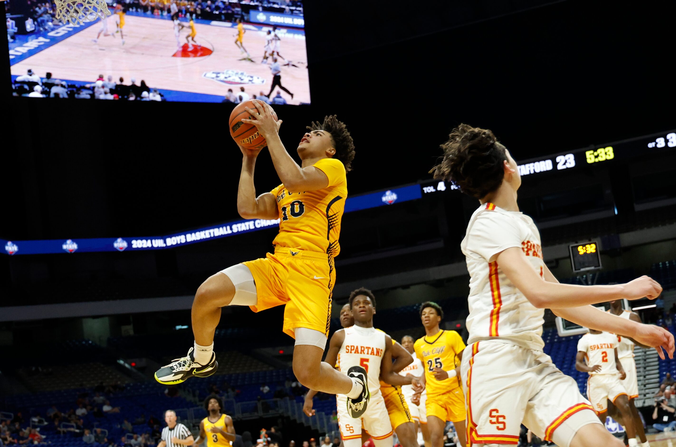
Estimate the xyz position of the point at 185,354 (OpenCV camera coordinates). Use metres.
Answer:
(-6.20, 5.32, 27.12)

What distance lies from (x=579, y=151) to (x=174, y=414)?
17633 mm

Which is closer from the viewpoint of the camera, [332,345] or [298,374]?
[298,374]

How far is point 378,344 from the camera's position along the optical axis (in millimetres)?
7723

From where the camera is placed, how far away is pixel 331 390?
203 inches

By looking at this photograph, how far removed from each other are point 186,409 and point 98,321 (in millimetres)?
11160

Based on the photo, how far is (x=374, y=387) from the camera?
24.7 ft

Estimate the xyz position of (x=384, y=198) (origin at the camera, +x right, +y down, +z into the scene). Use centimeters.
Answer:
(176, -95, 2542)

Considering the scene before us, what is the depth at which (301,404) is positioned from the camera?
829 inches

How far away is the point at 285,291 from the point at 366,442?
9892 millimetres

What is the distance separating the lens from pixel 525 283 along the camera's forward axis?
2947 millimetres

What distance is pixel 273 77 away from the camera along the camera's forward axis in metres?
23.2

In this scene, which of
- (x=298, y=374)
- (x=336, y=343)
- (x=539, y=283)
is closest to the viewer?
(x=539, y=283)

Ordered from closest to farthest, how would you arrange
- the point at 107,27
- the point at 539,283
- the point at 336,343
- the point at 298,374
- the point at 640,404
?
1. the point at 539,283
2. the point at 298,374
3. the point at 336,343
4. the point at 640,404
5. the point at 107,27

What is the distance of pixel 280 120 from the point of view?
499 centimetres

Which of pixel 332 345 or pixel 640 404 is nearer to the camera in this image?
pixel 332 345

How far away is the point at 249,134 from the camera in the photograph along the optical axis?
525 cm

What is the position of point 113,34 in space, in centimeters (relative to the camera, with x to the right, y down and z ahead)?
(-750, -631, 2223)

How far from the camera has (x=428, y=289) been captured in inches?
1245

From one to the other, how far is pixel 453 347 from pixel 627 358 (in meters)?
3.59

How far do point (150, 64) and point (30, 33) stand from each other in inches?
147

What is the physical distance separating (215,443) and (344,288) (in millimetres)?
19669

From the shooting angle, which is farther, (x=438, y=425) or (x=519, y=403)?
(x=438, y=425)
